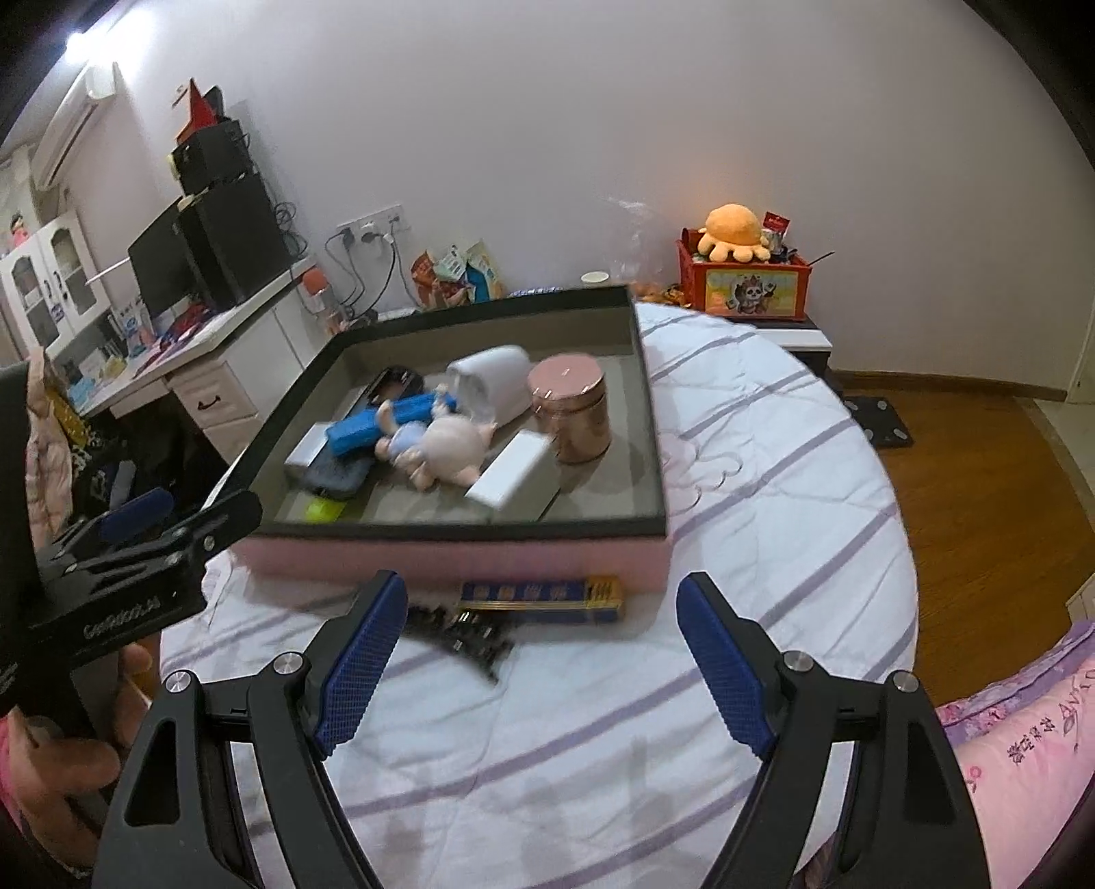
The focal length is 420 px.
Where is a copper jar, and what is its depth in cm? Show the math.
Pixel: (564, 383)
Opposite edges: (560, 354), (582, 462)
Size in the image = √((582 − 560)² + (462 − 354)²) = 110 px
Physical size ≈ 6.8 cm
Depth = focal length × physical size / size in the image = 420 × 6.8 / 110 = 26.0 cm
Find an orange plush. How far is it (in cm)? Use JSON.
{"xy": [731, 232], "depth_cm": 83.6}
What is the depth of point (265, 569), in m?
0.24
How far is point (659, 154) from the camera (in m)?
0.86
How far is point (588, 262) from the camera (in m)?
1.12
